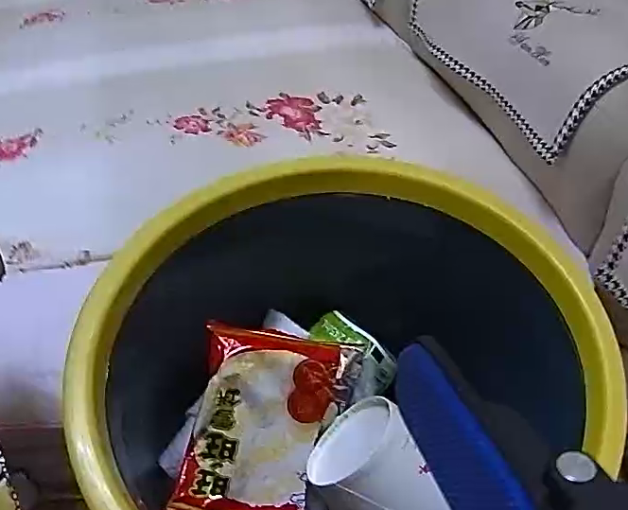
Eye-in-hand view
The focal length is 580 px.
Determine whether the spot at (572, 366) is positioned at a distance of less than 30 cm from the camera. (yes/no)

Yes.

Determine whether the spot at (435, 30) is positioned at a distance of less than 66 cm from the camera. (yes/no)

No.

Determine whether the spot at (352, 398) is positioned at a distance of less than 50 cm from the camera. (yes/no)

Yes.

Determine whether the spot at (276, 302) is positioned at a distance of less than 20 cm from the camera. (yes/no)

No.

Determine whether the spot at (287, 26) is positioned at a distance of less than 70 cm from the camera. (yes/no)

No.

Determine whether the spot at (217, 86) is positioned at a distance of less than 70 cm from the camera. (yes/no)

No.

